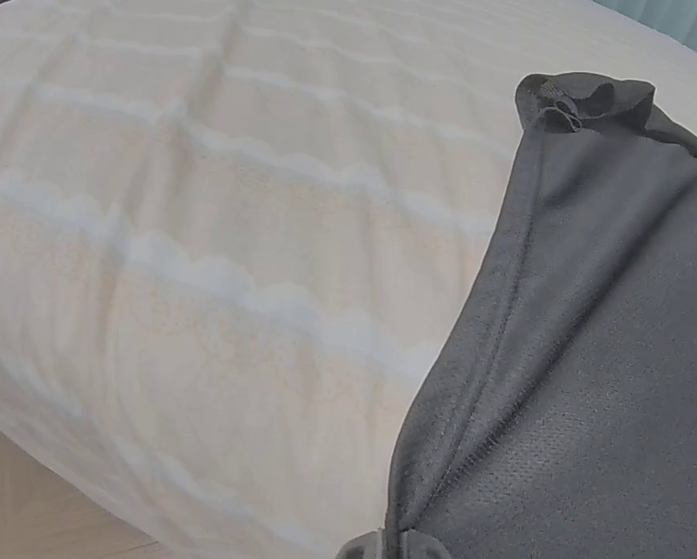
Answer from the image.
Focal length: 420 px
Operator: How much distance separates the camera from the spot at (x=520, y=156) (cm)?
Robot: 20.5 cm
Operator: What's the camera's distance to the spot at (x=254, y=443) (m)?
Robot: 0.112 m
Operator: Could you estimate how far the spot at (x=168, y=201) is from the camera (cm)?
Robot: 16.5 cm
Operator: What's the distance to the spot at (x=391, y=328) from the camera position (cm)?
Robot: 13.7 cm
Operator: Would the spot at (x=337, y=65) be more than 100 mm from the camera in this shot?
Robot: yes
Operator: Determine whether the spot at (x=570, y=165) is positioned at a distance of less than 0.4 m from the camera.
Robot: yes
